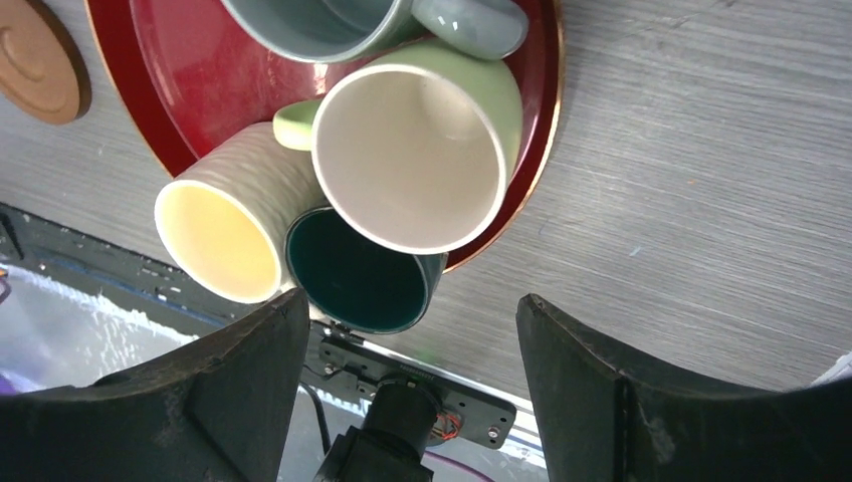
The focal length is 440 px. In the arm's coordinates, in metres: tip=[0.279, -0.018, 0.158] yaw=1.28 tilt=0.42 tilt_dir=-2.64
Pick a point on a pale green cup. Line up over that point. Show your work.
Pale green cup: at (409, 133)
Where the gripper would land: (451, 221)
Error right in the image ≈ -0.038 m
Error up in the image ≈ 0.020 m
Image right, in the arm's axes = (cos(yaw), sin(yaw)) = (cos(1.28), sin(1.28)) = (0.287, 0.958)
Image up, in the arm's axes = (-sin(yaw), cos(yaw)) = (-0.958, 0.287)
Move = error right × image right + error up × image up = -0.038 × (0.287, 0.958) + 0.020 × (-0.958, 0.287) = (-0.030, -0.031) m
Goal = tip + move = (0.279, -0.018) + (-0.030, -0.031) = (0.249, -0.049) m
Distance to move = √((-0.030)² + (-0.031)²) = 0.043 m
Lined up to begin with (within 0.02 m)? 0.043 ≥ 0.02, so no
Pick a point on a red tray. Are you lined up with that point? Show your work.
Red tray: at (202, 82)
Where the gripper would land: (451, 221)
Error right in the image ≈ -0.207 m
Error up in the image ≈ 0.027 m
Image right, in the arm's axes = (cos(yaw), sin(yaw)) = (cos(1.28), sin(1.28)) = (0.287, 0.958)
Image up, in the arm's axes = (-sin(yaw), cos(yaw)) = (-0.958, 0.287)
Move = error right × image right + error up × image up = -0.207 × (0.287, 0.958) + 0.027 × (-0.958, 0.287) = (-0.085, -0.191) m
Goal = tip + move = (0.279, -0.018) + (-0.085, -0.191) = (0.194, -0.209) m
Distance to move = √((-0.085)² + (-0.191)²) = 0.209 m
Lined up (within 0.02 m)? 0.209 ≥ 0.02, so no
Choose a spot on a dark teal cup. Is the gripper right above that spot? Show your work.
Dark teal cup: at (368, 283)
Where the gripper would land: (451, 221)
Error right in the image ≈ -0.066 m
Error up in the image ≈ -0.084 m
Image right, in the arm's axes = (cos(yaw), sin(yaw)) = (cos(1.28), sin(1.28)) = (0.287, 0.958)
Image up, in the arm's axes = (-sin(yaw), cos(yaw)) = (-0.958, 0.287)
Move = error right × image right + error up × image up = -0.066 × (0.287, 0.958) + (-0.084) × (-0.958, 0.287) = (0.062, -0.087) m
Goal = tip + move = (0.279, -0.018) + (0.062, -0.087) = (0.341, -0.105) m
Distance to move = √(0.062² + (-0.087)²) = 0.107 m
Lined up (within 0.02 m)? 0.107 ≥ 0.02, so no
